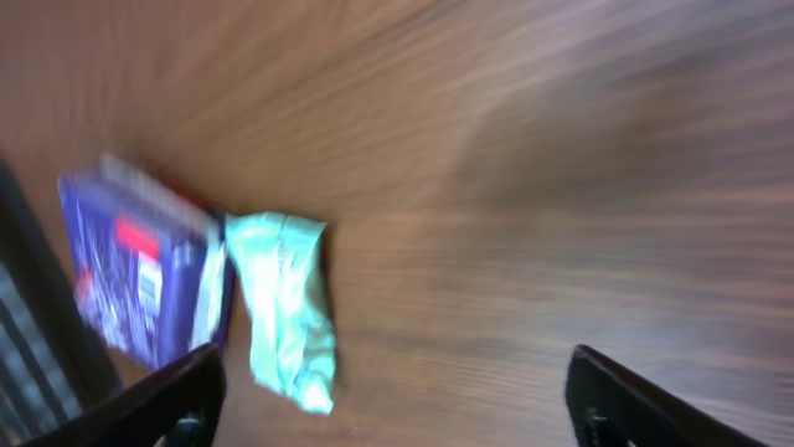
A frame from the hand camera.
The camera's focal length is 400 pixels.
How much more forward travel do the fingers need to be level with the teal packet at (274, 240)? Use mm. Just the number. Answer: 128
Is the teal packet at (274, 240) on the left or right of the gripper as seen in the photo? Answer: left
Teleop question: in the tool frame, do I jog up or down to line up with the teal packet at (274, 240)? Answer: down
